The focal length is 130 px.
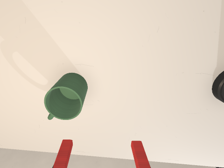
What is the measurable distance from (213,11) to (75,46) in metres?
0.281

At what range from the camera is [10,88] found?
1.028 feet

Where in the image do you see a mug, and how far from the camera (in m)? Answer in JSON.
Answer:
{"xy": [66, 98], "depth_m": 0.321}

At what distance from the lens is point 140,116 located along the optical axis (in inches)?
14.29

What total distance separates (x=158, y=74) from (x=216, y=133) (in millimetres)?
251

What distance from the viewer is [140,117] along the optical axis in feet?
1.194

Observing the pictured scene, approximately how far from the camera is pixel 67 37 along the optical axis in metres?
0.277

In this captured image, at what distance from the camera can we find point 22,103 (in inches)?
13.02

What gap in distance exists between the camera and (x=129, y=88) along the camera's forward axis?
0.331m

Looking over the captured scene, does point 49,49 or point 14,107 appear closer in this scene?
point 49,49

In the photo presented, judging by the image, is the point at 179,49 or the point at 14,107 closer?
the point at 179,49

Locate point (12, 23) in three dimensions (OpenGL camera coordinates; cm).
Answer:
(-21.3, 12.9, -26.0)

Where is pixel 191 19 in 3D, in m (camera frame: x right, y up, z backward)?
(0.156, 0.128, -0.281)

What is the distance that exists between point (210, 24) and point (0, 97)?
1.697ft

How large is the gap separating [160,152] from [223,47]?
0.320 meters

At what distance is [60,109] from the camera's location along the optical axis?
0.275 metres

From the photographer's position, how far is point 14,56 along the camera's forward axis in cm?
28.5
